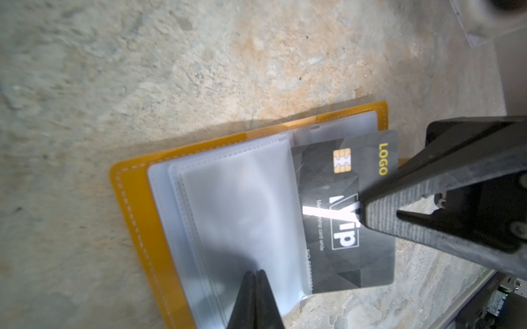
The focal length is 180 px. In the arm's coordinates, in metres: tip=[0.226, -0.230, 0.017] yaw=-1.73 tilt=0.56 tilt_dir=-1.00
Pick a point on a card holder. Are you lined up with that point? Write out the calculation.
Card holder: pixel (133, 199)
Spot straight below the gripper: (250, 268)
Gap right in the image ~ -0.052 m
Gap up in the image ~ 0.043 m
Image right, in the arm's axes = (cos(yaw), sin(yaw)) = (cos(-1.73), sin(-1.73)) = (-0.159, -0.987)
Image up, in the arm's axes = (-sin(yaw), cos(yaw)) = (0.987, -0.159)
Move = gap right * image right + gap up * image up = -0.052 * (-0.159, -0.987) + 0.043 * (0.987, -0.159) = (0.051, 0.044) m
New position = tip + move = (0.226, -0.230) + (0.051, 0.044) = (0.277, -0.186) m
Length of the move = sqrt(0.051**2 + 0.044**2) = 0.067 m
Lined up (within 0.02 m)? 0.067 >= 0.02, so no
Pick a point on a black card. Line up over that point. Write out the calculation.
Black card: pixel (350, 267)
Spot straight below the gripper: (250, 268)
Gap right in the image ~ 0.056 m
Gap up in the image ~ -0.003 m
Image right, in the arm's axes = (cos(yaw), sin(yaw)) = (cos(-1.73), sin(-1.73)) = (-0.159, -0.987)
Image up, in the arm's axes = (-sin(yaw), cos(yaw)) = (0.987, -0.159)
Move = gap right * image right + gap up * image up = 0.056 * (-0.159, -0.987) + (-0.003) * (0.987, -0.159) = (-0.012, -0.055) m
New position = tip + move = (0.226, -0.230) + (-0.012, -0.055) = (0.214, -0.285) m
Length of the move = sqrt((-0.012)**2 + (-0.055)**2) = 0.056 m
Lined up before moving (within 0.02 m)? 0.056 >= 0.02, so no
